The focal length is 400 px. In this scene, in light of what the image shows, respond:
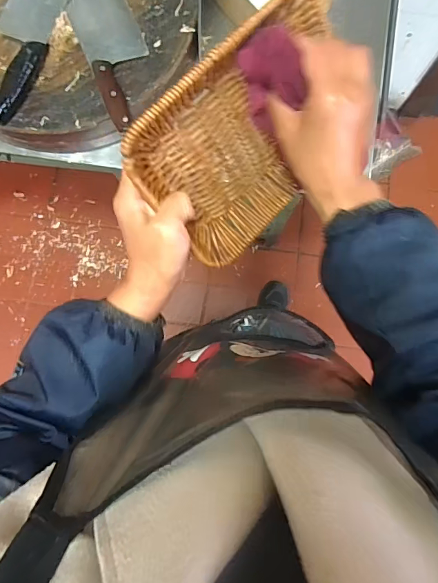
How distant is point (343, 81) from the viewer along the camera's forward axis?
27.4 cm

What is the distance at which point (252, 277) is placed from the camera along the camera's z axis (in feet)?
4.609

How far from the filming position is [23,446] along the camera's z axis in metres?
0.309

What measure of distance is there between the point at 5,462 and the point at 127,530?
15.5 cm

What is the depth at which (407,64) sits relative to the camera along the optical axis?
116.9cm

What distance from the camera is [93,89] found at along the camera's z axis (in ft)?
1.922

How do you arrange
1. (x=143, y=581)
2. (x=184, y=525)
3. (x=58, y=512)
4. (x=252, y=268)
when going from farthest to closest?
(x=252, y=268) > (x=58, y=512) > (x=184, y=525) > (x=143, y=581)

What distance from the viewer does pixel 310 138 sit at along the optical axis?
297mm

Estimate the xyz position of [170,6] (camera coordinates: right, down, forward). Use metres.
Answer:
(-0.073, -0.438, 0.594)

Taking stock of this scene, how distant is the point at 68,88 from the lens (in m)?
0.587

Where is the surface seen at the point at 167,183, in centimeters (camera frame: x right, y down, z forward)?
(-4.1, -8.9, 32.4)

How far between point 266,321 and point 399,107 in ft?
4.047

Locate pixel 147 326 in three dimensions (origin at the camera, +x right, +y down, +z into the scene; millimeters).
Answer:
(-58, 27, 339)

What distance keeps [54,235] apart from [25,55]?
963 millimetres

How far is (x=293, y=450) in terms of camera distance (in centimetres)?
20.5

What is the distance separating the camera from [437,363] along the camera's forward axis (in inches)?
11.47

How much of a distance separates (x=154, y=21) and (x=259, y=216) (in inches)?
16.80

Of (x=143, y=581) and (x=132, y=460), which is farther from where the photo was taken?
(x=132, y=460)

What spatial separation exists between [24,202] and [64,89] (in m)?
1.004

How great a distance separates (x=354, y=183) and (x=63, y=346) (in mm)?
261

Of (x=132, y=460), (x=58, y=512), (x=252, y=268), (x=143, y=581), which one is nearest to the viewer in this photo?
(x=143, y=581)

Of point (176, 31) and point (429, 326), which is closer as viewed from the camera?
point (429, 326)

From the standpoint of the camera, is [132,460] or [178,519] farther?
[132,460]
